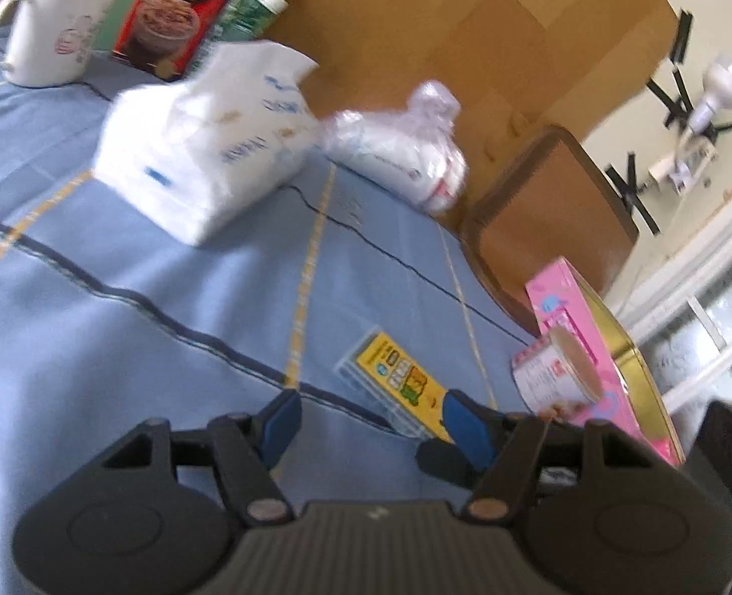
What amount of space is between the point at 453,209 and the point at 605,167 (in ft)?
0.966

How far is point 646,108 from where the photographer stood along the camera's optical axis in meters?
0.427

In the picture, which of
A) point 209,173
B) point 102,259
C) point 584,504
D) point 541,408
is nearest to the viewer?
point 584,504

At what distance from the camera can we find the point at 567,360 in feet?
0.926

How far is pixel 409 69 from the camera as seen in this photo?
0.422m

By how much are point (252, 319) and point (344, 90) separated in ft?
1.266

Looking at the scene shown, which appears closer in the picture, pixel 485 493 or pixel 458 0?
pixel 485 493

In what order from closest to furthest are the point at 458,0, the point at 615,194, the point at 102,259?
the point at 102,259, the point at 458,0, the point at 615,194

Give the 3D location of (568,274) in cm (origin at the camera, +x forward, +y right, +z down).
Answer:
(44.7, 27.0, -3.3)

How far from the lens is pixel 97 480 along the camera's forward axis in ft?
0.184

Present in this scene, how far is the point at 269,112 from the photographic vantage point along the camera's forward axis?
225 mm

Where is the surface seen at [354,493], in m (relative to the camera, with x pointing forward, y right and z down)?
(0.150, -0.006, 0.087)

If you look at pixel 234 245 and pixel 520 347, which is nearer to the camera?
pixel 234 245

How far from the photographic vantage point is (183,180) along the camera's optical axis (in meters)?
0.160

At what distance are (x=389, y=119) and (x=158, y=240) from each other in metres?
0.303

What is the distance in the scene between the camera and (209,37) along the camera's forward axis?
0.278 m

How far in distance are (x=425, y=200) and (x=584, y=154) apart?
0.985 ft

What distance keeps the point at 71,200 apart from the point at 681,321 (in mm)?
996

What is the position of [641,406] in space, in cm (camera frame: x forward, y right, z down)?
(51.1, 49.2, 19.1)

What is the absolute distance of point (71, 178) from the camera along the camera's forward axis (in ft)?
0.500

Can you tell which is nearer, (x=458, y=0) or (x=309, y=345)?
(x=309, y=345)

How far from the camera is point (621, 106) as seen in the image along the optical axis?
432 mm

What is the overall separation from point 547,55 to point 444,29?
151mm
